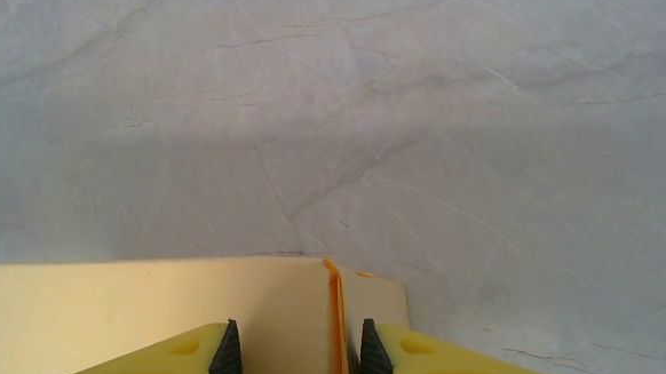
jaw tips to the paper box at pixel (140, 320) forward along the gripper's pointing direction = 1.1 centimeters
the paper box at pixel (140, 320) left-right offset from the fingertips = 3.7 centimeters left
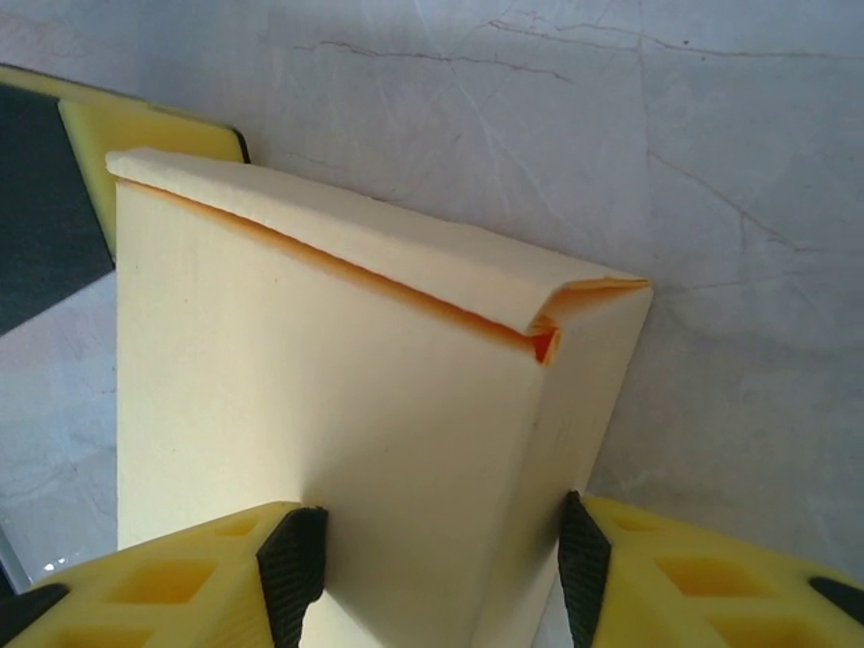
the paper box at pixel (338, 405) left-right offset from the fingertips = 1.5 centimeters left
